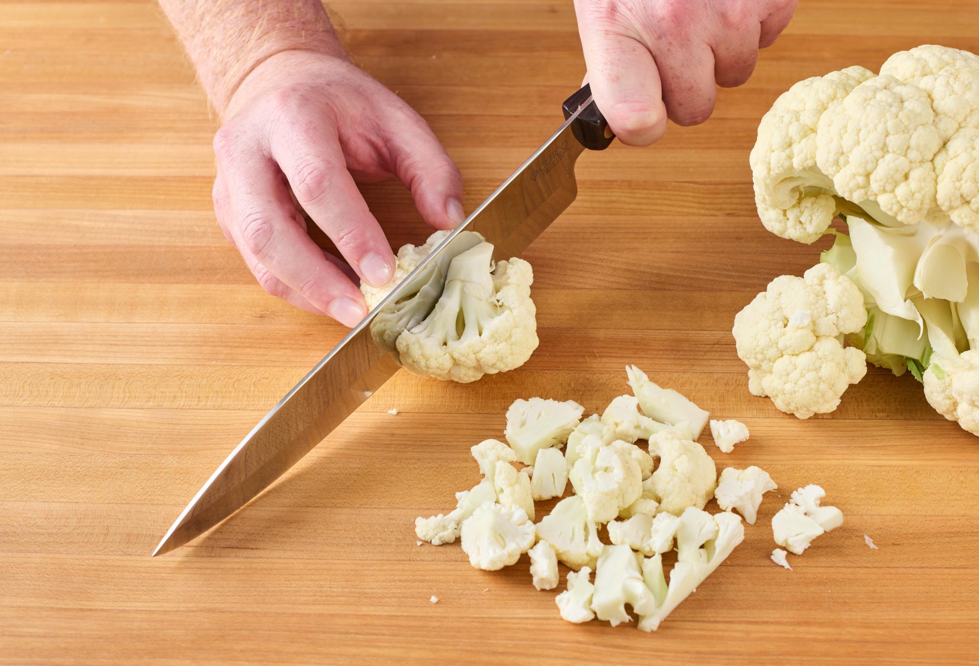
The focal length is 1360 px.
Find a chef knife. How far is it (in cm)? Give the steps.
Position in the image: (360, 347)
Edge pixels: (152, 551), (599, 116)
Span in the image = sqrt((599 - 152)^2 + (551 - 116)^2) = 624 px
Physical span: about 25.0 cm
Depth = focal length * physical span / span in the image = 1360 * 25.0 / 624 = 54.5 cm
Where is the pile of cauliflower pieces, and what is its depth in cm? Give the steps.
Position in the image: (617, 503)
Edge pixels: (418, 518), (841, 515)
Span in the image = sqrt((841 - 418)^2 + (518 - 515)^2) = 423 px
Physical span: about 15.8 cm
Depth = focal length * physical span / span in the image = 1360 * 15.8 / 423 = 50.8 cm
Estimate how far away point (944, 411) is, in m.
0.532
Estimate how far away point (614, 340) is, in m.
0.576
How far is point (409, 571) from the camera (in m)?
0.503
